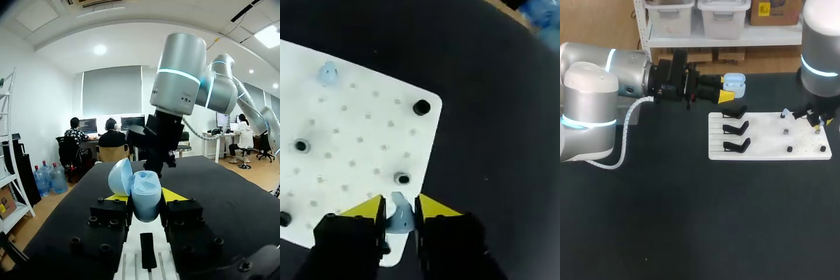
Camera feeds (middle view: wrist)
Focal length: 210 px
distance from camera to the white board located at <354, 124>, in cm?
15.7cm
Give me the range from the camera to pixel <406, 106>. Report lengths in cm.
17.3cm
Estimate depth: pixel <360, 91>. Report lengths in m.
0.160m
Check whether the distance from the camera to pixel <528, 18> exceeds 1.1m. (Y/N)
Y
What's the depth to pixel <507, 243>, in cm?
20.6cm
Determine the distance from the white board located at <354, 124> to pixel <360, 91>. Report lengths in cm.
2.7cm
